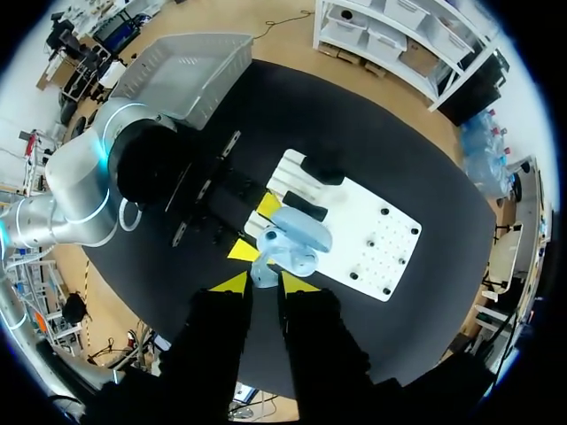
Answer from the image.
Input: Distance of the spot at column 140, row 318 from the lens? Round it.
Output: 12 inches.
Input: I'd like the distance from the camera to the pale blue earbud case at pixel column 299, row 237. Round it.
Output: 5 inches.
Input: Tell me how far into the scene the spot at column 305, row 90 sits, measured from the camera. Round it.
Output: 13 inches.
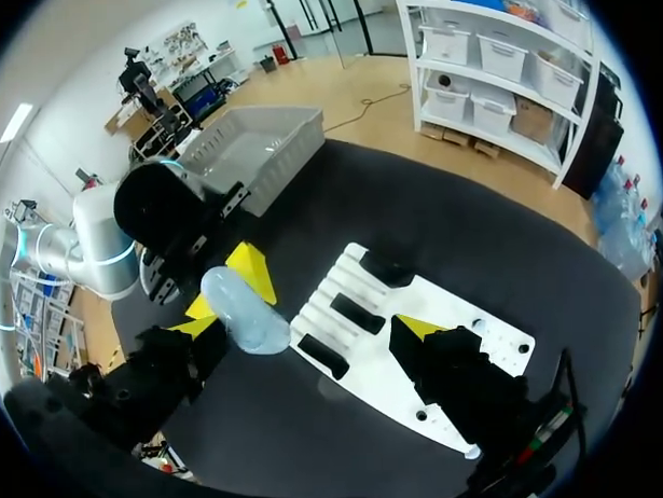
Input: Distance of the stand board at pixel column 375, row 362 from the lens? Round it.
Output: 9 inches.
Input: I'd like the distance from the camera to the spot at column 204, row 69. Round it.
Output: 94 inches.
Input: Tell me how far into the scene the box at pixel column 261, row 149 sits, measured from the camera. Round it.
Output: 19 inches.
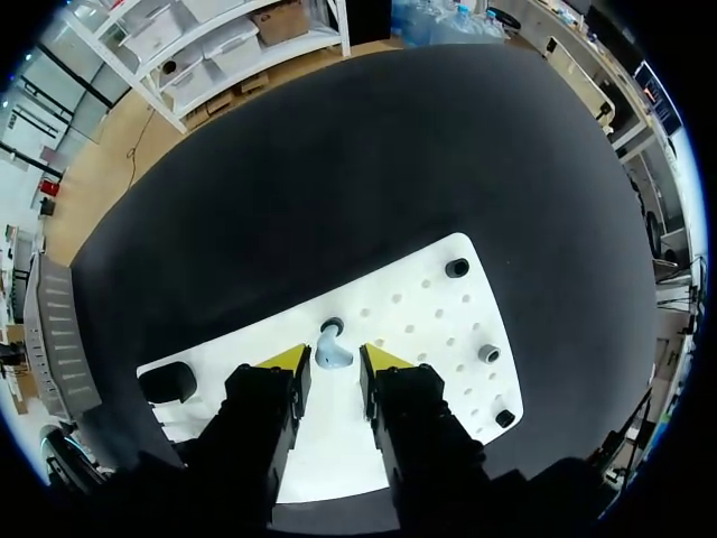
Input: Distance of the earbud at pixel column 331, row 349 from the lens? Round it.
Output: 4 inches.
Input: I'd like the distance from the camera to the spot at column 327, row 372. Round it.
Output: 5 inches.
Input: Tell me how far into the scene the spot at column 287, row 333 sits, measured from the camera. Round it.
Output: 5 inches.
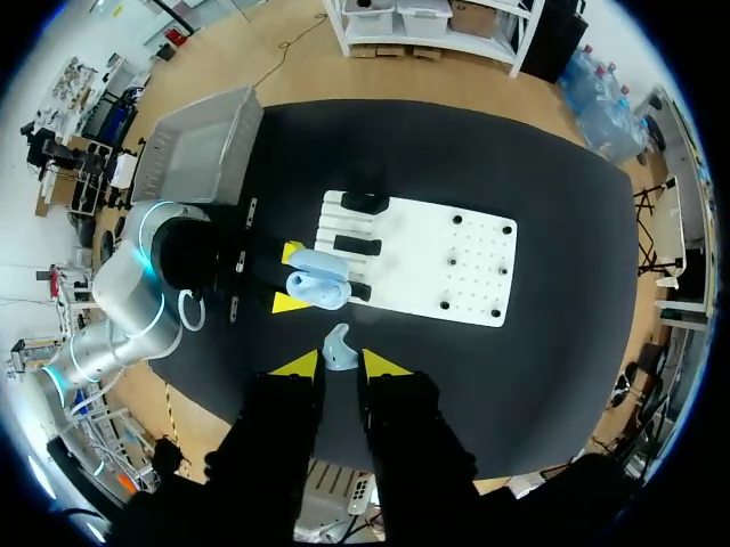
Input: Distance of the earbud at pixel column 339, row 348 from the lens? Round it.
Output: 4 inches.
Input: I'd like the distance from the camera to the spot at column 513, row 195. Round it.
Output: 12 inches.
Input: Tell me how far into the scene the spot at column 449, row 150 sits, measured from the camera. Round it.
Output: 13 inches.
